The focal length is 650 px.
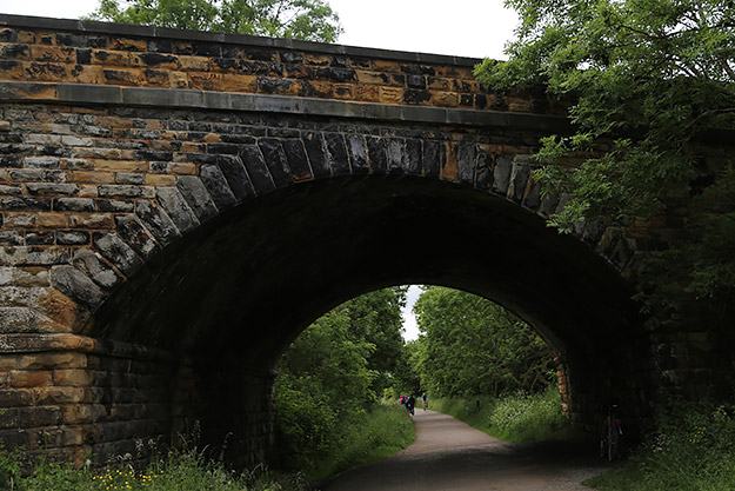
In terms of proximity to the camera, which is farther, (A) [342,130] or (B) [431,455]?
(B) [431,455]

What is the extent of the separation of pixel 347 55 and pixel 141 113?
104 inches

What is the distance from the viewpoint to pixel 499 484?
374 inches

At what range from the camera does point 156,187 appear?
715 centimetres

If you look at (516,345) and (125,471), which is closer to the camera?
(125,471)

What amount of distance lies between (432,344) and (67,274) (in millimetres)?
24053

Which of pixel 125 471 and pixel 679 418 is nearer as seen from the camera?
pixel 125 471

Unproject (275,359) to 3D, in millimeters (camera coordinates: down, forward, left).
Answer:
(2538, 14430, 2041)

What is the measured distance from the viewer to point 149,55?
298 inches

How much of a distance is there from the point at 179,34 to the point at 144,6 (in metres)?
12.8

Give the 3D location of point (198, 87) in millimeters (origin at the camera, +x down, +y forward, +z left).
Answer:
(-1861, 7660, 2000)

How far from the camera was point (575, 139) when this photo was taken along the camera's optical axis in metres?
7.43

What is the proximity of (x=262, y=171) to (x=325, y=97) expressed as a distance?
1.36 meters

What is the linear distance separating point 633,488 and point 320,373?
34.9ft

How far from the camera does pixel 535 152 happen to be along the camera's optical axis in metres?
8.66

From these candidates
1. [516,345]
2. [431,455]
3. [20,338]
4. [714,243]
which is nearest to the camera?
[20,338]

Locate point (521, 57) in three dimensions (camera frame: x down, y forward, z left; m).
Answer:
(-2.43, 8.37, -1.99)

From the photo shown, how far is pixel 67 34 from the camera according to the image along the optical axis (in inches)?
288

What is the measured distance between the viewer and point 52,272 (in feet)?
21.8

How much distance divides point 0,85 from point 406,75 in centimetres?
472

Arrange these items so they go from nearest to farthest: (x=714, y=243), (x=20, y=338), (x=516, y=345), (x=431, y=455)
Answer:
(x=20, y=338) < (x=714, y=243) < (x=431, y=455) < (x=516, y=345)

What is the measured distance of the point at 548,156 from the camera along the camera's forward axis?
7945 millimetres

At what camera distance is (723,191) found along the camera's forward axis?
310 inches
